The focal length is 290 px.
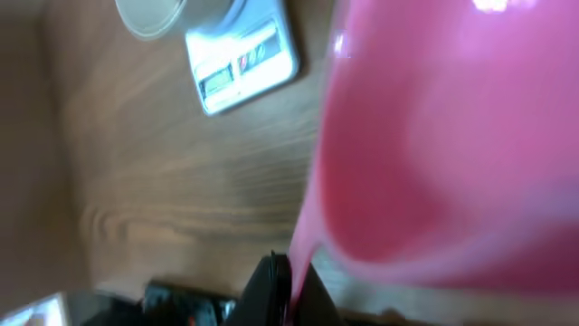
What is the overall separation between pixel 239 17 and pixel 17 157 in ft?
2.639

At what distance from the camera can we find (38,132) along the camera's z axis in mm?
803

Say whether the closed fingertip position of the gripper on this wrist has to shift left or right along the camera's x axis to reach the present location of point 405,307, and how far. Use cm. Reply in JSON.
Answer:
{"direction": "right", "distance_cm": 11.3}

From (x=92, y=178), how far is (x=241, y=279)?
0.534m

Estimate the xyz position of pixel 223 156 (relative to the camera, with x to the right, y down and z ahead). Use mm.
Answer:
(-88, -9, 405)

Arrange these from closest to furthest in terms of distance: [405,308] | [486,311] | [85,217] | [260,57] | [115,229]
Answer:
[486,311], [405,308], [260,57], [115,229], [85,217]

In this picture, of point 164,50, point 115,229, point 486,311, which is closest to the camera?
point 486,311

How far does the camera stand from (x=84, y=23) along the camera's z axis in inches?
24.91

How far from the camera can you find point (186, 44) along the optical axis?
16.59 inches

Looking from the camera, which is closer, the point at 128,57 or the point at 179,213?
the point at 179,213

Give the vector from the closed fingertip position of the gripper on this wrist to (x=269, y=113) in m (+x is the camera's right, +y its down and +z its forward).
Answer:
(-0.020, -0.092, 0.249)

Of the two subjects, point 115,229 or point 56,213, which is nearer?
point 115,229

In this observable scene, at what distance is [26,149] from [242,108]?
0.760 m

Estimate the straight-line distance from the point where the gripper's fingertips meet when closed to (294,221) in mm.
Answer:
251

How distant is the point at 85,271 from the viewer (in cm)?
83.6

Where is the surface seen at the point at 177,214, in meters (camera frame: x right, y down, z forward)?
(-0.185, 0.088, 0.499)

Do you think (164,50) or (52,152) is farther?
(52,152)

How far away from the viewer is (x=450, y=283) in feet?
0.806

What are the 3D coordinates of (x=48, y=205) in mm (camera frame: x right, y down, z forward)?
(-650, 116, 793)

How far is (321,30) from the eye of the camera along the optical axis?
0.288m

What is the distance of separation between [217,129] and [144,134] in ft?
0.681

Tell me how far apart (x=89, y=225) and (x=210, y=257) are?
1.744ft

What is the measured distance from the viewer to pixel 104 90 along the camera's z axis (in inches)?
24.13

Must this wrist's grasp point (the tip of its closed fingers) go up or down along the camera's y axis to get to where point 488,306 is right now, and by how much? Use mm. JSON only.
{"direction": "down", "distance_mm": 80}

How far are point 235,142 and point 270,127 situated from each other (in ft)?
0.210

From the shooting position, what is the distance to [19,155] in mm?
766

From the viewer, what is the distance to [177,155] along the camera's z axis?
474 millimetres
